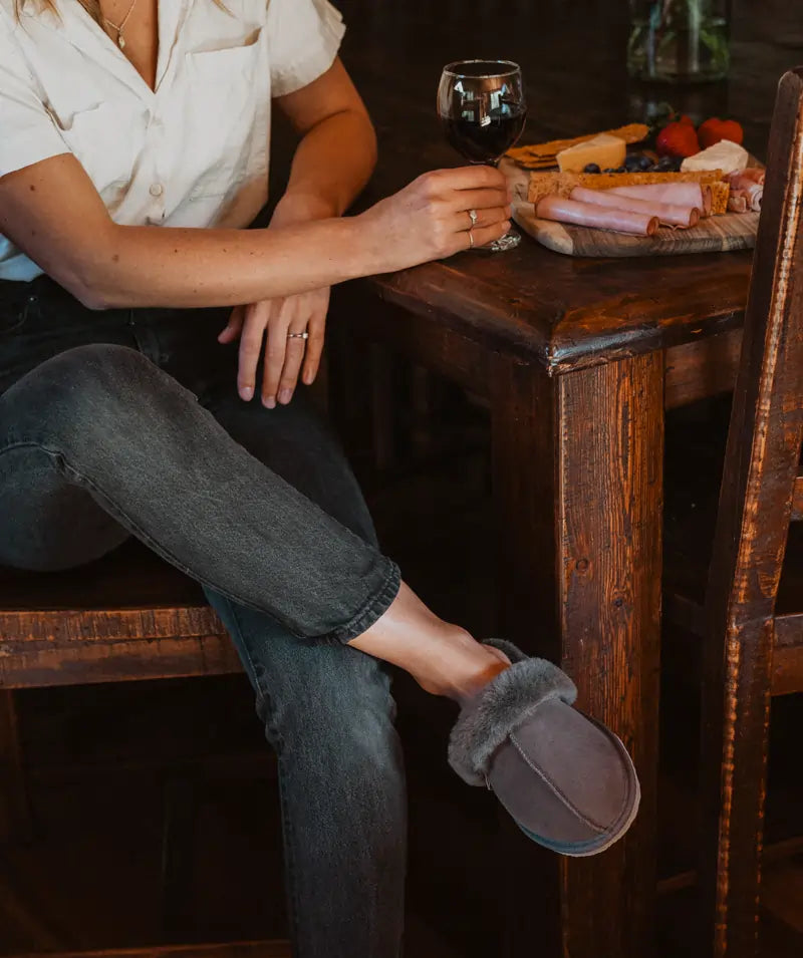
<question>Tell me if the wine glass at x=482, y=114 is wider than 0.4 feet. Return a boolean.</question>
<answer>false</answer>
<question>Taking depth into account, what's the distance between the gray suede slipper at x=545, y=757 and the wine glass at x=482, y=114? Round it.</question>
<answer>Around 2 feet.</answer>
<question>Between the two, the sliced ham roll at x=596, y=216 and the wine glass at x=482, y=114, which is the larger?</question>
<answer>The wine glass is bigger.</answer>
